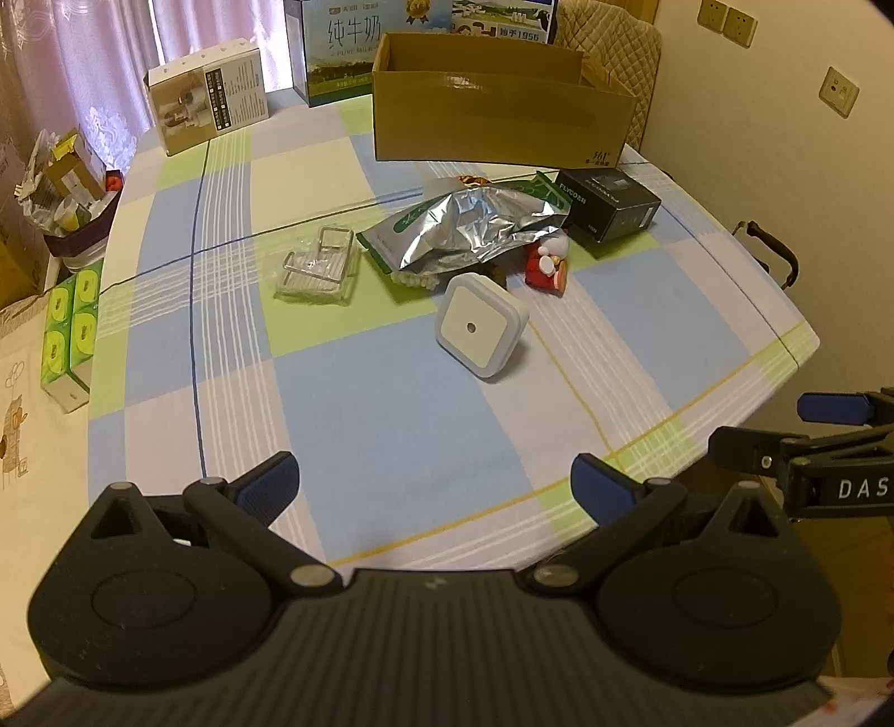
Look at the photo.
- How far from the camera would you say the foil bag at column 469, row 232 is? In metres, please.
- 0.366 m.
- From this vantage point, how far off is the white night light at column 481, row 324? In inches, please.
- The camera is 12.3 in from the white night light at column 481, row 324.
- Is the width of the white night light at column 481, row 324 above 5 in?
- no
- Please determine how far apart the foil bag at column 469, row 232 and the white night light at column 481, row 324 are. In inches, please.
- My estimate is 4.0 in.
